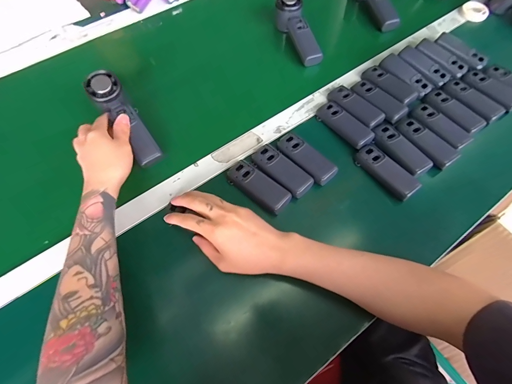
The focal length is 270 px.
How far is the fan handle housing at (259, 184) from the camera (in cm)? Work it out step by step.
Opposite edges: (230, 167), (284, 206)
True size ≈ 10.3 cm
Apparent size = √((284 − 230)² + (206 − 167)²) = 67 px
Depth = focal length × true size / apparent size = 270 × 10.3 / 67 = 41.5 cm
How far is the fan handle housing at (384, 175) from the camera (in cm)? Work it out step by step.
Opposite edges: (360, 149), (412, 194)
True size ≈ 11.0 cm
Apparent size = √((412 − 360)² + (194 − 149)²) = 69 px
Depth = focal length × true size / apparent size = 270 × 11.0 / 69 = 43.0 cm
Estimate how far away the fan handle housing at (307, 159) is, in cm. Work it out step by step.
Opposite edges: (283, 136), (331, 178)
True size ≈ 10.5 cm
Apparent size = √((331 − 283)² + (178 − 136)²) = 64 px
Depth = focal length × true size / apparent size = 270 × 10.5 / 64 = 44.3 cm
